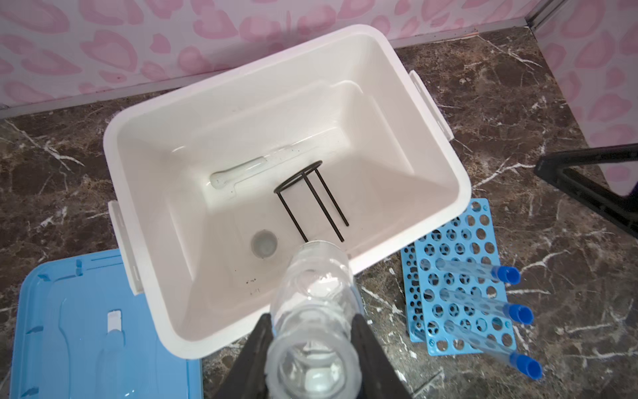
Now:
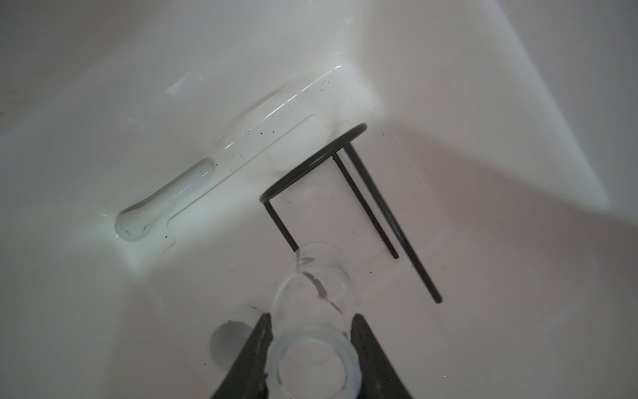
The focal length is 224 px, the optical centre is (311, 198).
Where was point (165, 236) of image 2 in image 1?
[231, 191]
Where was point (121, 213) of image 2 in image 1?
[214, 173]
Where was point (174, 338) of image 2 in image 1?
[220, 251]
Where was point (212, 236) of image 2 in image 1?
[256, 196]
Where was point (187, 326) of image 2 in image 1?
[230, 245]
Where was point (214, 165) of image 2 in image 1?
[266, 160]
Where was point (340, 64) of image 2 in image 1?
[335, 126]
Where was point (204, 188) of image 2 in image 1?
[258, 170]
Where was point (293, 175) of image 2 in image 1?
[305, 172]
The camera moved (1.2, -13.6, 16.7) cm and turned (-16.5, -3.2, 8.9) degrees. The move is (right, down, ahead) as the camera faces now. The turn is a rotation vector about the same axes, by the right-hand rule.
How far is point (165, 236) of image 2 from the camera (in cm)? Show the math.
Match in image 1: (231, 191)
Lens distortion: small
With the camera's turn undone = (231, 191) rotated by (16.5, 3.2, -8.9) degrees = (236, 137)
Disparity in y = 137 − 236 = -99 px
Pixels from centre = 137 − 198 = -61 px
Depth = (focal length × move down − pixels from centre × move ahead) / disparity = (224 × (-13.6) − (-61) × 16.7) / (-99) = (-3046.4 − (-1018.7)) / (-99) = -2027.7 / (-99) = 20.5 cm
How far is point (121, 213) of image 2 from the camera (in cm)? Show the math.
Match in image 1: (214, 173)
Lens distortion: small
With the camera's turn undone = (214, 173) rotated by (16.5, 3.2, -8.9) degrees = (215, 121)
Disparity in x = 215 − 121 = 94 px
Pixels from centre = 215 − 311 = -96 px
Depth = (focal length × move right − pixels from centre × move ahead) / disparity = (224 × 1.2 − (-96) × 16.7) / 94 = (268.8 − (-1603.2)) / 94 = 1872 / 94 = 19.9 cm
